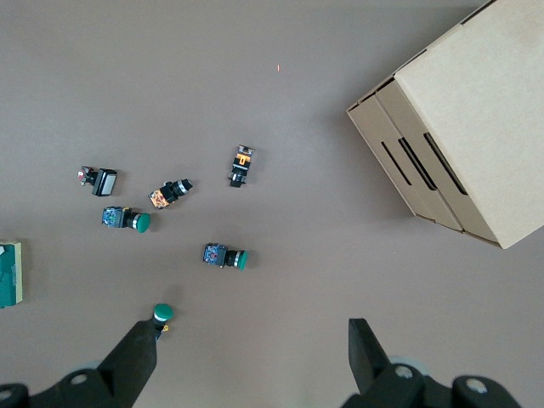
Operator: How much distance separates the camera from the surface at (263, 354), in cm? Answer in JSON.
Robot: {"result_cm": 67.0}
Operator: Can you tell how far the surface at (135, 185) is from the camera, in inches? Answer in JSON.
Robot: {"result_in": 24.6}
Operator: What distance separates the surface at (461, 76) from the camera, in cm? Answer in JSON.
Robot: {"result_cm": 35.9}
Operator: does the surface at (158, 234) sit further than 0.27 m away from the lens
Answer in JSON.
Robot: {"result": true}
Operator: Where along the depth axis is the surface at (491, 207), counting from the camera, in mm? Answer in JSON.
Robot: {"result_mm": 376}
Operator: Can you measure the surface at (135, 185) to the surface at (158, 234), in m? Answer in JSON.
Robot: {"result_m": 0.102}
